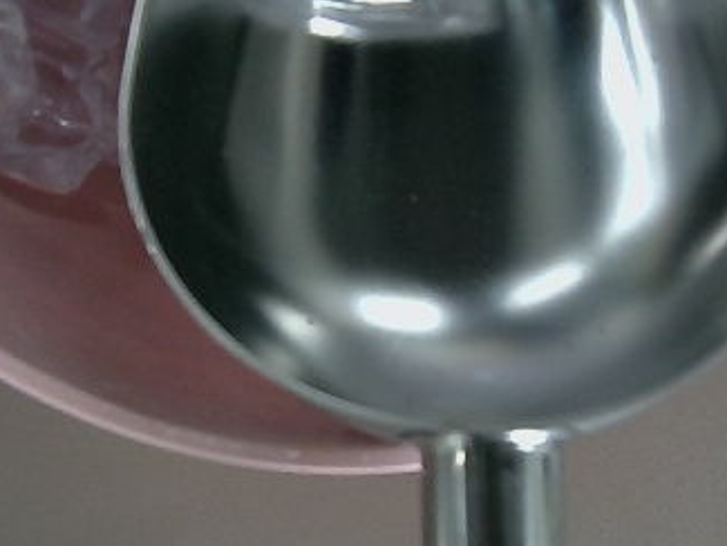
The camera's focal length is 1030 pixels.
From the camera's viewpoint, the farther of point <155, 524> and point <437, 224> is point <155, 524>.
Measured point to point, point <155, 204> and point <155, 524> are 5 inches apart.
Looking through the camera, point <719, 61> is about 7 inches away.
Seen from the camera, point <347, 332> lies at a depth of 6 inches.
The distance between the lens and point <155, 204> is 6 inches.
